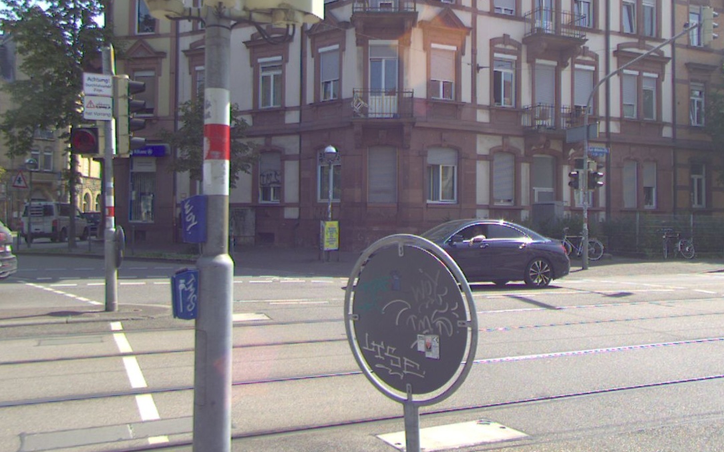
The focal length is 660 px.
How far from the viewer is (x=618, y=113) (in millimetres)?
28062

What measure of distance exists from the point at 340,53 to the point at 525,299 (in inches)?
596

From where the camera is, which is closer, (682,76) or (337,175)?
(337,175)

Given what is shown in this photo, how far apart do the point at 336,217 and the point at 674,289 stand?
532 inches

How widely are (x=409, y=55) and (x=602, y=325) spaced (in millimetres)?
16825

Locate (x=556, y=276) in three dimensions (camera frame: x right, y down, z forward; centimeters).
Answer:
(412, 102, 1393)

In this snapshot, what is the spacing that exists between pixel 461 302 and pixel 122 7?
930cm

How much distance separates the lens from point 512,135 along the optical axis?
26146 millimetres

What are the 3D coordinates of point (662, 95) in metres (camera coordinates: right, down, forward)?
(13.57, -5.68, 29.30)

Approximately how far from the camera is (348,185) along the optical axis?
79.3 ft

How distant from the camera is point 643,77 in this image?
29.0m

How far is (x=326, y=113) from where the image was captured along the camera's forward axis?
24863 millimetres

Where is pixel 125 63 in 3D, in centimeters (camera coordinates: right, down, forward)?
(-1060, -703, 2938)

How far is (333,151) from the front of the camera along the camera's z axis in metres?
24.9

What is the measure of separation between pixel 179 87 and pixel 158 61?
152 centimetres

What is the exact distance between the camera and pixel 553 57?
2686 centimetres

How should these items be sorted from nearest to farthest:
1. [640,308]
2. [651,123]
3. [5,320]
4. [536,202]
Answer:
[5,320] → [640,308] → [536,202] → [651,123]

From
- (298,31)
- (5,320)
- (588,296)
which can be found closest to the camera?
(298,31)

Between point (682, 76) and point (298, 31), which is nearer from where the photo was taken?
point (298, 31)

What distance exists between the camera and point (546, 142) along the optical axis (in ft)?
88.2

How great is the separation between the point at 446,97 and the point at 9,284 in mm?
17530

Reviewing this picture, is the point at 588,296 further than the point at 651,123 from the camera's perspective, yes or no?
No

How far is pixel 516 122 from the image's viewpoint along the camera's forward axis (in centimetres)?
2616
